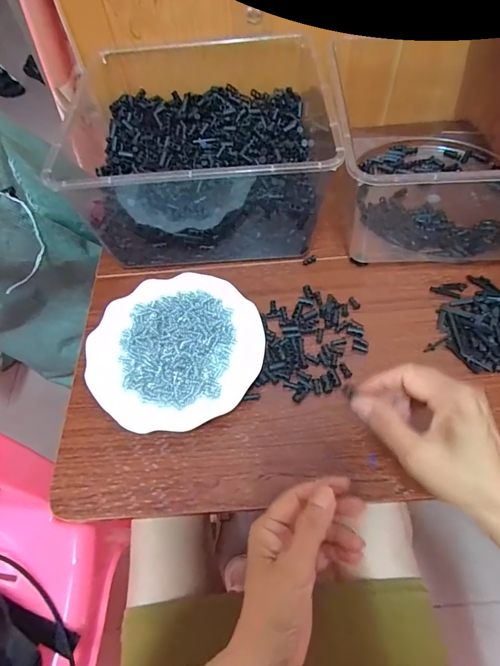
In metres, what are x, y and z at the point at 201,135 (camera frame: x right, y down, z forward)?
(-0.065, -0.267, 0.522)

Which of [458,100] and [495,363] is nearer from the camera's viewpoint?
[495,363]

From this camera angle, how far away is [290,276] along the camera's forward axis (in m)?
0.476

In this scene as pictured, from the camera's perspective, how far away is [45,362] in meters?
0.764

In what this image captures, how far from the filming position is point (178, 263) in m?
0.486

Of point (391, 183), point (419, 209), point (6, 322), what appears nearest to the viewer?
point (391, 183)

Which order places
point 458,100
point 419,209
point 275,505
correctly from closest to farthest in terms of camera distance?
point 275,505 → point 419,209 → point 458,100

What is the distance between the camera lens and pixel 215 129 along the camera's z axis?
0.524 m

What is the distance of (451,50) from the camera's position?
1.774ft

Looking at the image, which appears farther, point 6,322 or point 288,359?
point 6,322

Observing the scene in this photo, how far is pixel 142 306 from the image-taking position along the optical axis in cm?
44.0

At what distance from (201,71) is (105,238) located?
0.298m

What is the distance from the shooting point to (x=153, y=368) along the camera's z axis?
40.2cm

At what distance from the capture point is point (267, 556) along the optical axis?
0.929 feet

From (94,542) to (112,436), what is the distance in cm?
24.6

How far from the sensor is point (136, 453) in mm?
372

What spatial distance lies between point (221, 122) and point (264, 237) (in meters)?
0.196

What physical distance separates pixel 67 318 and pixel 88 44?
0.433 m

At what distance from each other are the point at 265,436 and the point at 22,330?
0.541 m

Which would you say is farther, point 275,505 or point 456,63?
point 456,63

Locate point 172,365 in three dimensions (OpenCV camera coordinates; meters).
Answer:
(-0.080, 0.034, 0.398)

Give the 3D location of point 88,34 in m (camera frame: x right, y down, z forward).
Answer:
(-0.206, -0.382, 0.493)

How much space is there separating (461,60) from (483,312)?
1.288 feet
